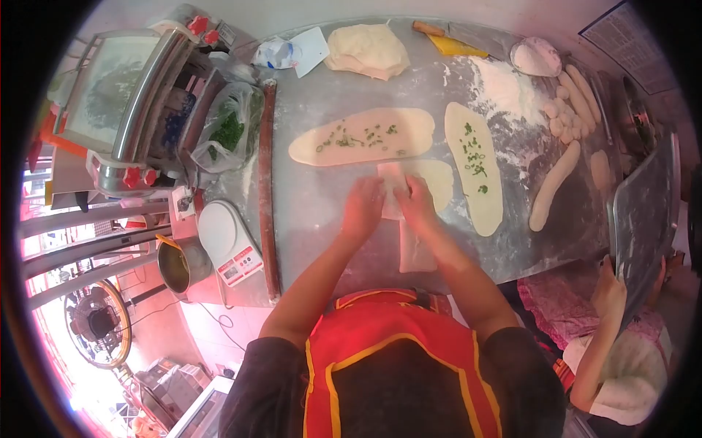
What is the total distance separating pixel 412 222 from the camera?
381mm

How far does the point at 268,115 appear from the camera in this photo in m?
0.452

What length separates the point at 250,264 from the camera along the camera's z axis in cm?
51.0

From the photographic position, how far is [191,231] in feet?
1.801

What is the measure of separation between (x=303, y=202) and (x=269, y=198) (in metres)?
0.084

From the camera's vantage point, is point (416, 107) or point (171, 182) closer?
point (171, 182)

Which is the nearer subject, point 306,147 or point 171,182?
point 171,182

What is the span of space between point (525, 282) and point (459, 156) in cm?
55.9

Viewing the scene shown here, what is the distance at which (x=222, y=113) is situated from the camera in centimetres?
41.2

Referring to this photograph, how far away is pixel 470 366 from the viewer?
0.612 feet

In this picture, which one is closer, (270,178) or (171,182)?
(171,182)

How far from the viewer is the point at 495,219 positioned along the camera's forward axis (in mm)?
490

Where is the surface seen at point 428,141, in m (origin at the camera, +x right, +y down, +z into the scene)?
(0.144, -0.184, 0.473)

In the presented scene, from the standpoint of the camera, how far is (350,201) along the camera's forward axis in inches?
16.03

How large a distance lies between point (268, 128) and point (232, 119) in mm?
134

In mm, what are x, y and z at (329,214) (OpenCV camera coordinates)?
(-79, -16, 498)

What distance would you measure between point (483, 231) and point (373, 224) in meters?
0.290

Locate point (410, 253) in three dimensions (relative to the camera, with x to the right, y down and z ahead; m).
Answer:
(0.100, 0.070, 0.486)

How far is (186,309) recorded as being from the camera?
4.373ft

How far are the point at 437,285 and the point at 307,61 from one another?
0.652 meters

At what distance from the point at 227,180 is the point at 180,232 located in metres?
0.264
